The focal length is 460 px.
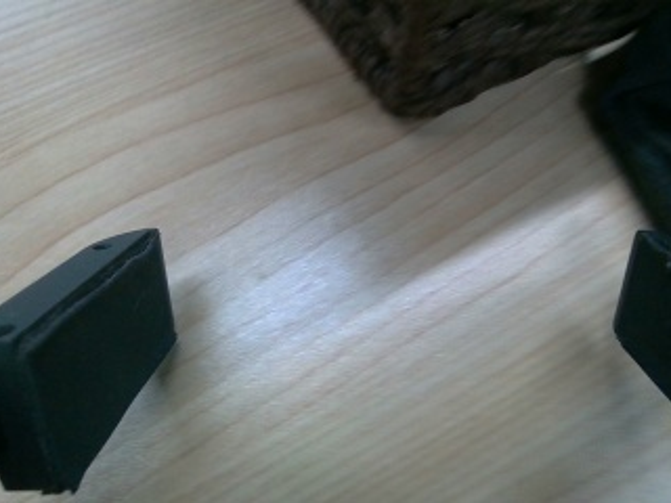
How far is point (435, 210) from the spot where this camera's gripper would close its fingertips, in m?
0.01

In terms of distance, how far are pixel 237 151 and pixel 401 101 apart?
43 mm

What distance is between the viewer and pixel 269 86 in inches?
4.84

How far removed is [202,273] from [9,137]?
0.205 ft

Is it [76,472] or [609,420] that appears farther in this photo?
[609,420]

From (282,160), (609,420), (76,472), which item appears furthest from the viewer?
(282,160)

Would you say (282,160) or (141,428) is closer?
(141,428)

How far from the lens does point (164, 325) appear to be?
8.8cm

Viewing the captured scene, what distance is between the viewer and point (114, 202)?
0.11m

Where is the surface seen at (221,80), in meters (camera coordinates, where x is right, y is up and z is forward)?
(-0.030, 0.046, 0.124)

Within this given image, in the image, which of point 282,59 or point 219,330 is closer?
point 219,330

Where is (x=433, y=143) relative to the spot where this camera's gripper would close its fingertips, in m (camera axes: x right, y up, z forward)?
(0.013, 0.023, 0.009)

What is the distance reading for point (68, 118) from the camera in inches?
4.73

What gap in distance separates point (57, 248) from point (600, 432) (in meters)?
0.13

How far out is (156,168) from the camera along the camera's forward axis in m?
0.12

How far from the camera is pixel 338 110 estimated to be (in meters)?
0.12

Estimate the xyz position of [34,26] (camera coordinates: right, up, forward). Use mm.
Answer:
(-83, 62, 131)

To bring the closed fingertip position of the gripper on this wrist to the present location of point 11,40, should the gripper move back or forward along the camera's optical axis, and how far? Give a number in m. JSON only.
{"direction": "forward", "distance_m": 0.022}

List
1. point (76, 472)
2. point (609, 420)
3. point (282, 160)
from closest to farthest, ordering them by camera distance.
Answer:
point (76, 472) → point (609, 420) → point (282, 160)

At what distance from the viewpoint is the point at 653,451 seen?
0.09 metres

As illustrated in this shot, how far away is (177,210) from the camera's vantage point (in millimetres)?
111

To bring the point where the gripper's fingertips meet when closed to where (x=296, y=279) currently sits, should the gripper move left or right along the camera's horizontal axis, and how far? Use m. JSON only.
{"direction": "left", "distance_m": 0.020}

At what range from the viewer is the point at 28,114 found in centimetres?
12.1

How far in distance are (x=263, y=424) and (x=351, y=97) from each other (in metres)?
0.08

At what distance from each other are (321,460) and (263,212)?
0.185ft

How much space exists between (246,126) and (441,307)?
2.63 inches

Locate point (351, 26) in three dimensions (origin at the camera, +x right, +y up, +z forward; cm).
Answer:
(0.4, 5.7, 11.5)
